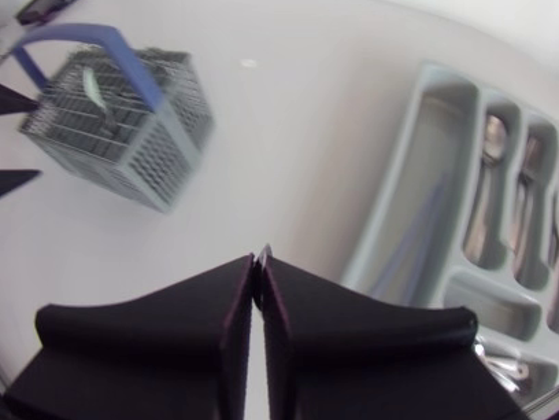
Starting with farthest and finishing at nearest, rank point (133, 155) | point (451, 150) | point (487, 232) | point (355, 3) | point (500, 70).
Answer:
1. point (355, 3)
2. point (500, 70)
3. point (451, 150)
4. point (487, 232)
5. point (133, 155)

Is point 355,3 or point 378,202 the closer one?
point 378,202

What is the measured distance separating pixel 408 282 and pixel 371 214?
85 mm

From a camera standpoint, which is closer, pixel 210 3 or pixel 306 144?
pixel 306 144

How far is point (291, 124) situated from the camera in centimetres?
38.6

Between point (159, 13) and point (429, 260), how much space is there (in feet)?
2.26

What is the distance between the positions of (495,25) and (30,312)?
3.035 ft

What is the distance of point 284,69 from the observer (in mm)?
428

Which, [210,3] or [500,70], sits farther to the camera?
[210,3]

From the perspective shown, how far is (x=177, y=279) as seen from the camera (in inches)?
12.75

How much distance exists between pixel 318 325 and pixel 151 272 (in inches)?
12.59

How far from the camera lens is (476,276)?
247mm

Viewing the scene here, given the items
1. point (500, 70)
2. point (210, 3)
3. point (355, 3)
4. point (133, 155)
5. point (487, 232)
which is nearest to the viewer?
point (133, 155)

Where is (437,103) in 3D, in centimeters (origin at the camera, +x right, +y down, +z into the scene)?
(21.8, -13.9, 36.8)

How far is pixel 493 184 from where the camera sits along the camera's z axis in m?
0.32

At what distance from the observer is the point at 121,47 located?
0.20 meters

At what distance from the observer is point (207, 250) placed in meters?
0.33

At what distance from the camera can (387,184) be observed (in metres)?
0.28

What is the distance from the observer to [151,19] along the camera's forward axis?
0.54 metres

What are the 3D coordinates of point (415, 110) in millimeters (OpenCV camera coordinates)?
(153, -107, 310)

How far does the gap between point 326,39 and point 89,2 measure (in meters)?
0.78

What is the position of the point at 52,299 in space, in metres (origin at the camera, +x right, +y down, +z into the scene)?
(-0.298, 0.129, 0.324)

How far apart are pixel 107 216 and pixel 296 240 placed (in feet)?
0.80
